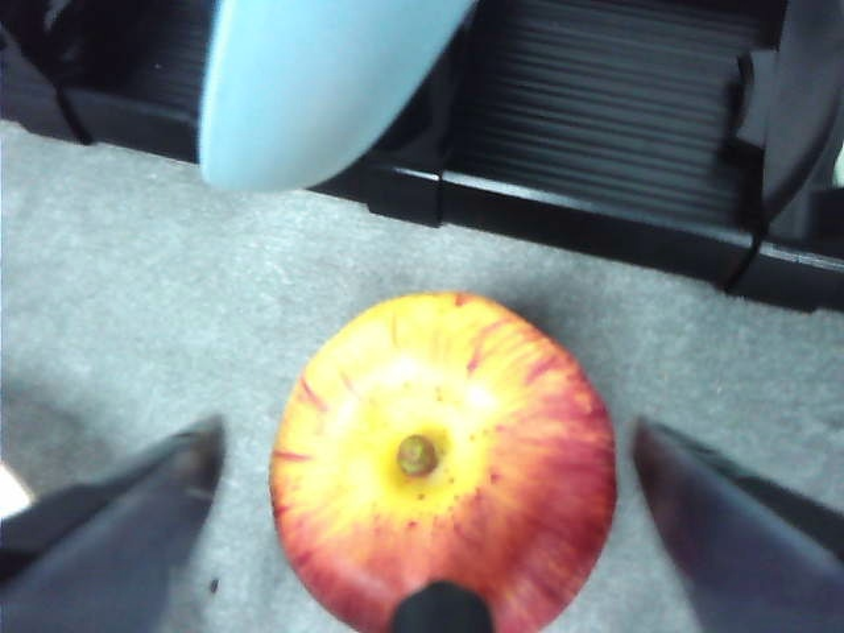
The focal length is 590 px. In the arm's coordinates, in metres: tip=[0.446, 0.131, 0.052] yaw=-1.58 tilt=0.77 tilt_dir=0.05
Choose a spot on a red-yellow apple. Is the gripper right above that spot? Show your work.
Red-yellow apple: pixel (442, 454)
Going straight down, the gripper lands at: (432, 429)
Offset right in the picture: about 0.003 m
Offset up in the picture: about -0.009 m
Picture right, in the arm's axes = (cos(yaw), sin(yaw)) = (cos(-1.58), sin(-1.58)) = (-0.009, -1.000)
Picture up, in the arm's axes = (-sin(yaw), cos(yaw)) = (1.000, -0.009)
Move = offset right * picture right + offset up * picture up = 0.003 * (-0.009, -1.000) + (-0.009) * (1.000, -0.009) = (-0.009, -0.003) m
Target = tip + move = (0.446, 0.131) + (-0.009, -0.003) = (0.437, 0.128) m
Distance to move = sqrt((-0.009)^2 + (-0.003)^2) = 0.009 m
Lined up (within 0.02 m)? 0.009 < 0.02, so yes
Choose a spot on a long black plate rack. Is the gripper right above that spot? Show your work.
Long black plate rack: pixel (594, 145)
Going straight down, the gripper lands at: (432, 429)
Offset right in the picture: about 0.049 m
Offset up in the picture: about 0.095 m
Picture right, in the arm's axes = (cos(yaw), sin(yaw)) = (cos(-1.58), sin(-1.58)) = (-0.009, -1.000)
Picture up, in the arm's axes = (-sin(yaw), cos(yaw)) = (1.000, -0.009)
Move = offset right * picture right + offset up * picture up = 0.049 * (-0.009, -1.000) + 0.095 * (1.000, -0.009) = (0.095, -0.050) m
Target = tip + move = (0.446, 0.131) + (0.095, -0.050) = (0.541, 0.081) m
Distance to move = sqrt(0.095^2 + (-0.050)^2) = 0.107 m
Lined up (within 0.02 m)? 0.107 >= 0.02, so no
